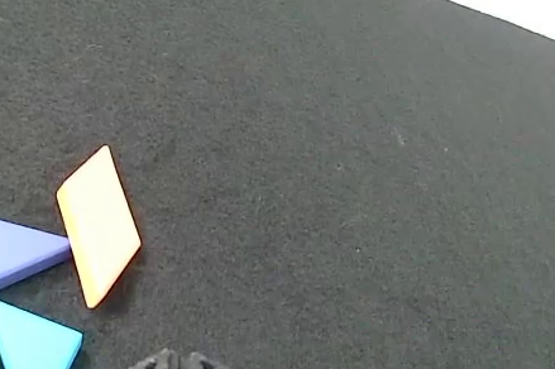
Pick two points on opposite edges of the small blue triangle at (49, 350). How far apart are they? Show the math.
Real span ≈ 2.4 cm
Edges: (4, 367), (82, 339)
Span in pixels = √((82 - 4)² + (367 - 339)²) = 83 px
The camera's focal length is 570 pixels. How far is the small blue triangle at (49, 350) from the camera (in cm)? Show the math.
Depth = focal length · real span / span in pixels = 570 · 2.4 / 83 = 16.5 cm
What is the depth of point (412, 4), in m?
0.355
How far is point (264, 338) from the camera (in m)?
0.210
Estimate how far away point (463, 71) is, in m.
0.335
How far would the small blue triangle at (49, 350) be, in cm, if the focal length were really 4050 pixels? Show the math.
Depth = focal length · real span / span in pixels = 4050 · 2.4 / 83 = 117.1 cm
